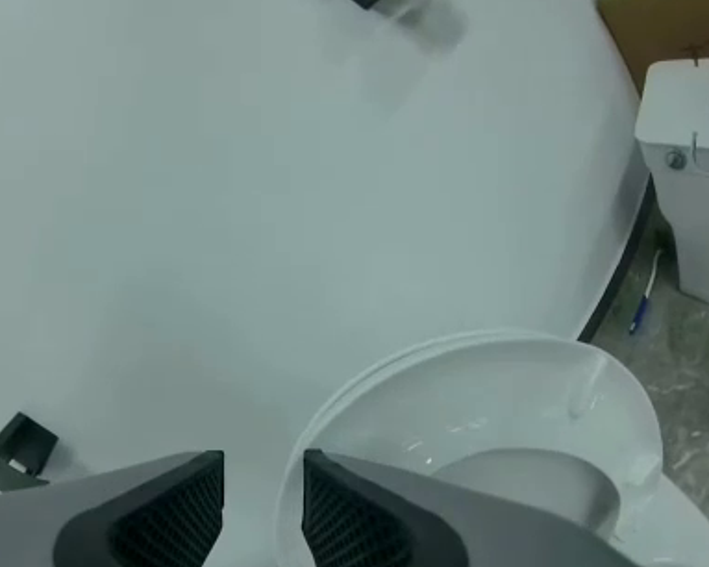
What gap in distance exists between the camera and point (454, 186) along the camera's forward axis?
475 millimetres

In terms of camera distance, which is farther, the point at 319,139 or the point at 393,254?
the point at 393,254

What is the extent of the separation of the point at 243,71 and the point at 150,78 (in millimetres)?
127

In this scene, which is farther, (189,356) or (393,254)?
(393,254)

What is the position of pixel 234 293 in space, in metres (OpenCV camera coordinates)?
(-0.168, 0.013, 0.370)

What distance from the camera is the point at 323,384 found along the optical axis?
456 millimetres

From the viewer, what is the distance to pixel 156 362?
0.341 meters

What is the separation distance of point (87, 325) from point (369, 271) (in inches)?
17.60

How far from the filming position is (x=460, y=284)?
1.707 feet

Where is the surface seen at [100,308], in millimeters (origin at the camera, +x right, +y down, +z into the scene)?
(-361, 29, 293)

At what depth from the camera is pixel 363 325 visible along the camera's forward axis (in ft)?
1.513

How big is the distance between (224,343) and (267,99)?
357mm

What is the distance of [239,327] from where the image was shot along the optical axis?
0.383 metres

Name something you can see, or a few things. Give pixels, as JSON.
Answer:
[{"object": "seat", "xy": [484, 393]}]

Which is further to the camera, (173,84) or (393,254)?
(393,254)

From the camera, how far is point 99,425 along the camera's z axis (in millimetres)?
313

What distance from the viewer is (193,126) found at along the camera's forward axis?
30.7cm

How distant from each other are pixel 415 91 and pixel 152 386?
62.8 centimetres
